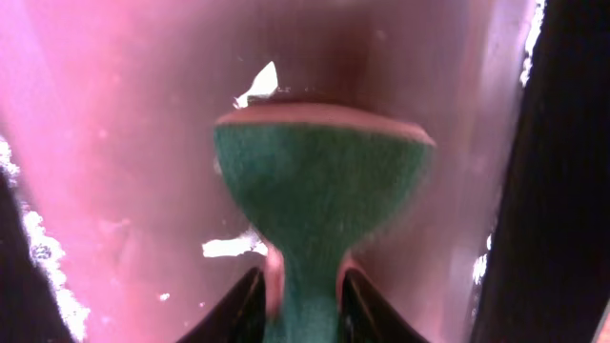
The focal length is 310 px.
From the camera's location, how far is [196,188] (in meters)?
0.111

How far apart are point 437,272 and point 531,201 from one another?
0.044 meters

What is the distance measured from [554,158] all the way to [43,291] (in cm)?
18.7

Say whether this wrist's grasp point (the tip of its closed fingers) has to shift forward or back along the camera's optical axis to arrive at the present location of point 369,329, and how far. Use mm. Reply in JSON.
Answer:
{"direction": "back", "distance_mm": 35}

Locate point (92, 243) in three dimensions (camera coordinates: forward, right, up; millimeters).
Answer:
(121, -82, -29)

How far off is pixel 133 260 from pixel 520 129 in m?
0.147

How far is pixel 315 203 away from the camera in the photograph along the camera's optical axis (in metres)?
0.082

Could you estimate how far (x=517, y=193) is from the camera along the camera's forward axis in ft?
0.328

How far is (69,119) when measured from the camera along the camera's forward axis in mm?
102

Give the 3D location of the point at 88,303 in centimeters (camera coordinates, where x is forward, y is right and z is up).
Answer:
(13.3, -9.3, -5.8)

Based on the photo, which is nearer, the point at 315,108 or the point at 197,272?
the point at 315,108

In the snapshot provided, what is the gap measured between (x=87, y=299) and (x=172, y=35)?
0.386ft

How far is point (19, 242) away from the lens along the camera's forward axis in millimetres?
115

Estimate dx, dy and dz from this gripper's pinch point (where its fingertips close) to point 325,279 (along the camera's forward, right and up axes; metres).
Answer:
(-0.007, 0.007, 0.004)

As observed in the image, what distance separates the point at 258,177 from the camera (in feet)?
0.269

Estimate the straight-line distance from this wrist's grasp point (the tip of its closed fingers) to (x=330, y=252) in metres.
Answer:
0.016

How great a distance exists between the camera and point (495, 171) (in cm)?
10.4

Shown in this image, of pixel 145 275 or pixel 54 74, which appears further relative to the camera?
pixel 145 275

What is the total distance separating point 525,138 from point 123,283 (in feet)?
0.519

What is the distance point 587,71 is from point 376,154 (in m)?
0.055

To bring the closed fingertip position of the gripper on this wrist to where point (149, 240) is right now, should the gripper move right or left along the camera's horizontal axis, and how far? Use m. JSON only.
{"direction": "left", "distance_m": 0.059}

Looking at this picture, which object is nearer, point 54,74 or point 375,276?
point 54,74

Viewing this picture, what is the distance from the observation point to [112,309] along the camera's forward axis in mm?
134

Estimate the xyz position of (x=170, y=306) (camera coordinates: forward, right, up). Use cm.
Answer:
(13.2, -5.7, -5.9)

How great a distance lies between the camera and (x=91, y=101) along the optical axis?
10.0 cm
